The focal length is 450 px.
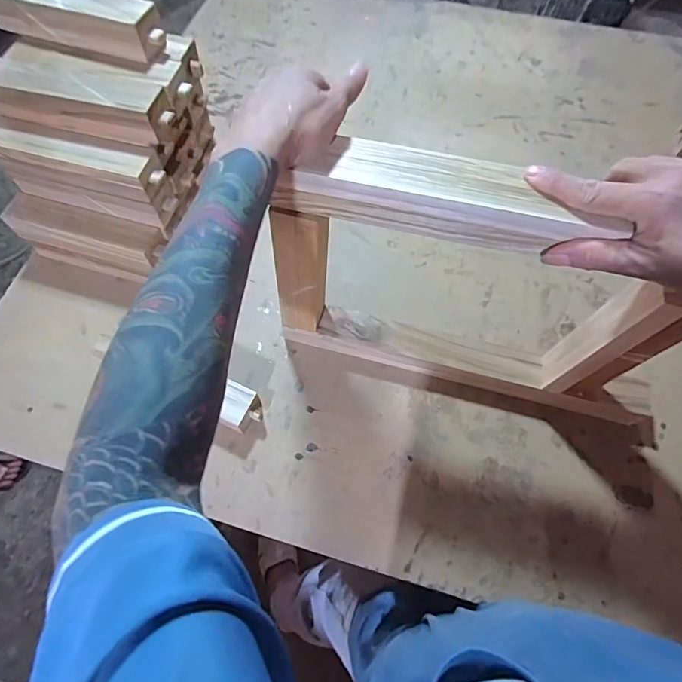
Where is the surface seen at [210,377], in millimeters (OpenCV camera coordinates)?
(-72, 20, 244)

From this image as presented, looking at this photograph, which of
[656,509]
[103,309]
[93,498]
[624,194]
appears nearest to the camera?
[93,498]

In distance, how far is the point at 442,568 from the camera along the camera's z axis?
515 millimetres

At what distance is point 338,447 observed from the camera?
1.839 feet

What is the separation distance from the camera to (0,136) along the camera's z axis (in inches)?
19.73

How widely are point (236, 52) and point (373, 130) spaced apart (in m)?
0.338

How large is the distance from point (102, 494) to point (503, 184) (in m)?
0.319

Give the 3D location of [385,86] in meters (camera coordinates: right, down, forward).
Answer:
(0.084, -0.491, 0.842)

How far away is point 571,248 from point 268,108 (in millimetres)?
234

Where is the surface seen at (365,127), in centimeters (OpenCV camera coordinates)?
(4.3, -37.9, 77.8)

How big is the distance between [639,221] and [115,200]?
0.544 metres

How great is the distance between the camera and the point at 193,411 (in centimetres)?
23.4

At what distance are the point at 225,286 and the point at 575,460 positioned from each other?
502 millimetres

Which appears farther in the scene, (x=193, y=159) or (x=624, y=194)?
(x=193, y=159)

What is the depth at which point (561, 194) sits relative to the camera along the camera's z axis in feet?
1.041

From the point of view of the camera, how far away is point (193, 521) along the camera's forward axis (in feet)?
0.653

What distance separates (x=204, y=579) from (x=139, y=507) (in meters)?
0.046

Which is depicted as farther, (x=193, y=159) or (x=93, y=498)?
(x=193, y=159)

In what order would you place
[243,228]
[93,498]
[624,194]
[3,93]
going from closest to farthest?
[93,498] → [243,228] → [624,194] → [3,93]

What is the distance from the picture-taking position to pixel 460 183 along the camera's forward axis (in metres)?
0.328

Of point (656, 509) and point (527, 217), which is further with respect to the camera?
point (656, 509)

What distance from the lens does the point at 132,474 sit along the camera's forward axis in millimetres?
204

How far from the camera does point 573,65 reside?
873mm
